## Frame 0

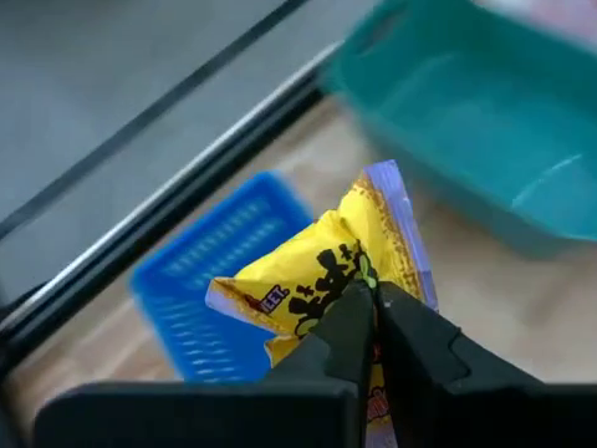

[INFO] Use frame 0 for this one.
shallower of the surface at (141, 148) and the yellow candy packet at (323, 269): yellow candy packet at (323, 269)
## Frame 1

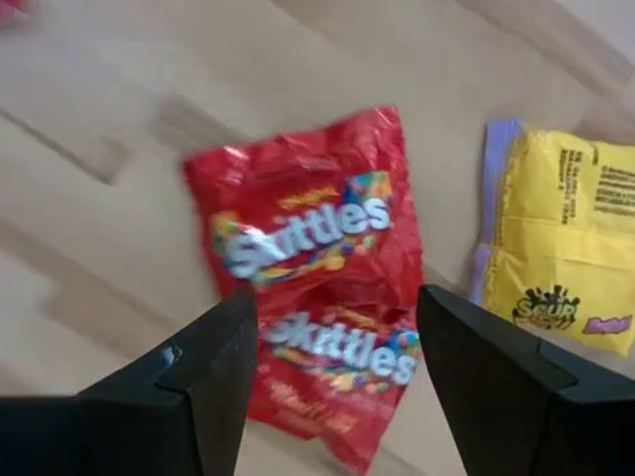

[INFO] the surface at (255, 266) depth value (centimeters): 14.9
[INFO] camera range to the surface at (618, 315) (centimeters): 15.1
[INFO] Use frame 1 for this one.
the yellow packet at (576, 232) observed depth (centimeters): 14.6
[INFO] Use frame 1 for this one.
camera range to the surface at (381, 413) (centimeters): 15.9
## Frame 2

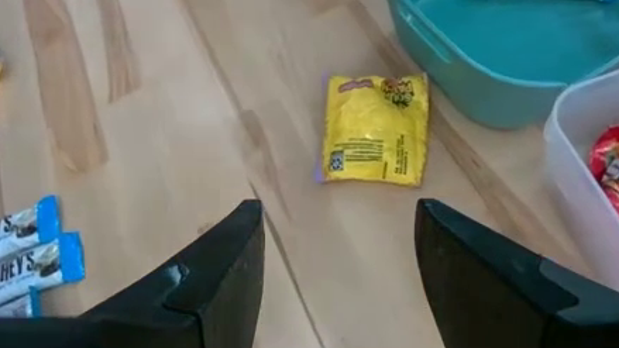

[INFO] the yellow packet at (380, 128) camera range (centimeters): 27.9
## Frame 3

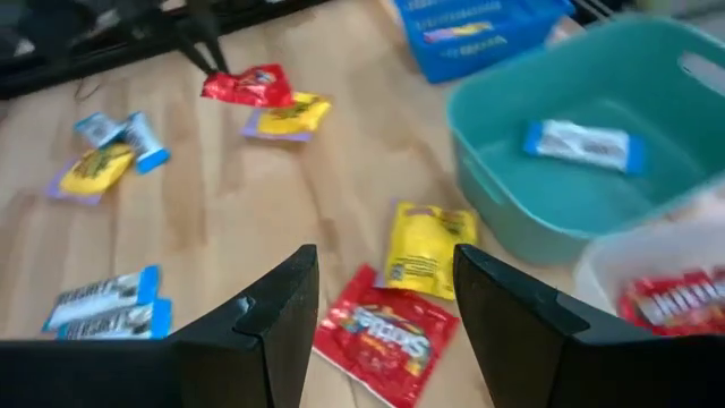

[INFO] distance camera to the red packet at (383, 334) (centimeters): 25.5
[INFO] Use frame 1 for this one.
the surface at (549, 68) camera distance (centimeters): 15.1
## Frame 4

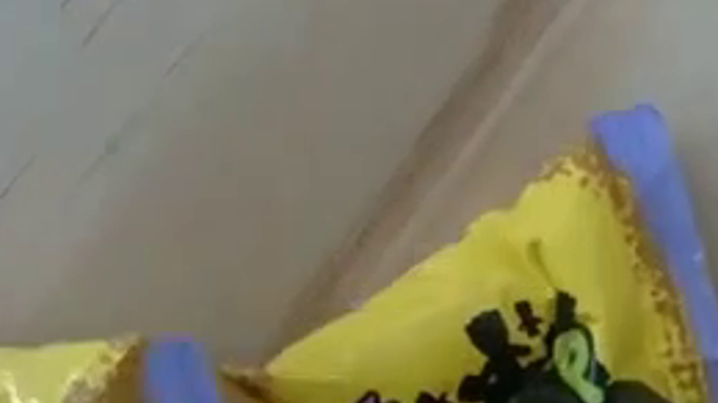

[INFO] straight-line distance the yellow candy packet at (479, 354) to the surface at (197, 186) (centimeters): 4.7
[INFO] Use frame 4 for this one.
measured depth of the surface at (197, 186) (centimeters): 12.5
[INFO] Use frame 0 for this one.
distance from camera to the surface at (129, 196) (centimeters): 145.6
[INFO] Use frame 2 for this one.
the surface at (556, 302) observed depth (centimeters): 6.3
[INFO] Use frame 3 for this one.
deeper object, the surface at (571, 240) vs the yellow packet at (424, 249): yellow packet at (424, 249)
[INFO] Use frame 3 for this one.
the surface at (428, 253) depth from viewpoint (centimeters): 27.1
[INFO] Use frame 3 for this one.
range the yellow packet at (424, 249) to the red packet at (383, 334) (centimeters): 6.7
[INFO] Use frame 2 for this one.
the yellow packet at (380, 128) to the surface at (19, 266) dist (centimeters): 25.2
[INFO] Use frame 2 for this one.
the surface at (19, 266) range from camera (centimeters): 30.4
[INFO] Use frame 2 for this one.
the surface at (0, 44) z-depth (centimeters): 40.2
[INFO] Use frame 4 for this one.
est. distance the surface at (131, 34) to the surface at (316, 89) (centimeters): 2.6
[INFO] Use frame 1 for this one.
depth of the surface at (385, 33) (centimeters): 14.8
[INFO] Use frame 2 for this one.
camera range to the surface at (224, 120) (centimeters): 32.5
